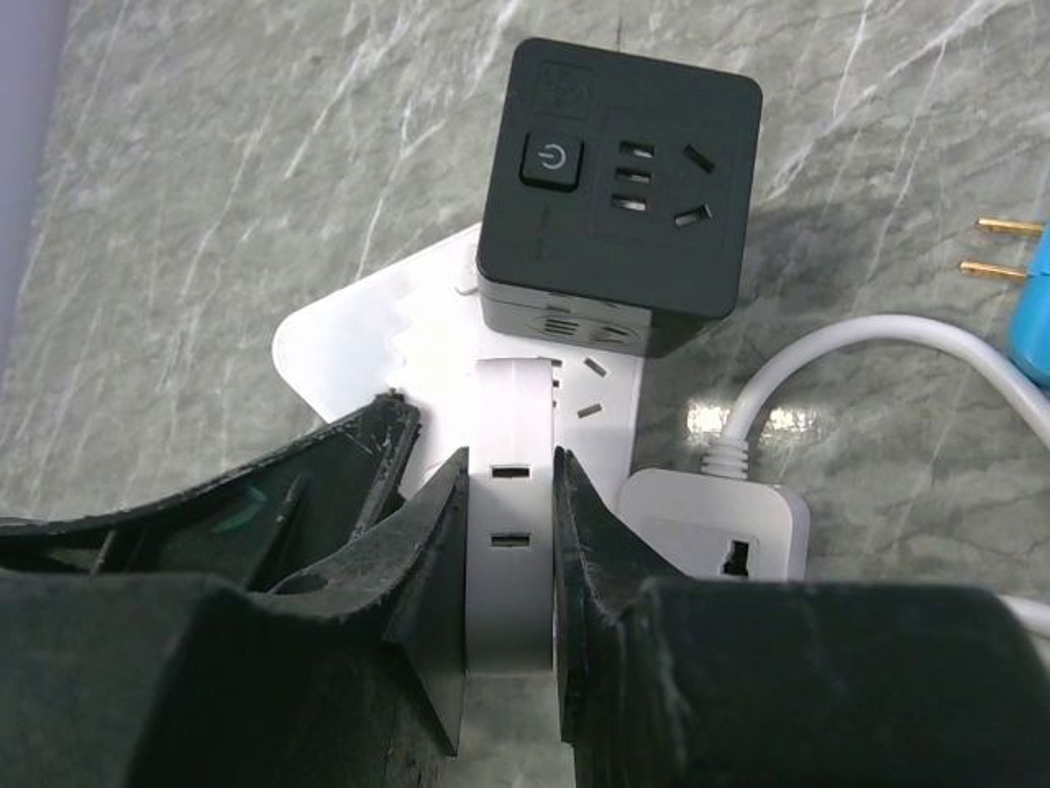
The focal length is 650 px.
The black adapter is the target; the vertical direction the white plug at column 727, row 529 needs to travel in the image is up.
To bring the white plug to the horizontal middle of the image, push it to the left.
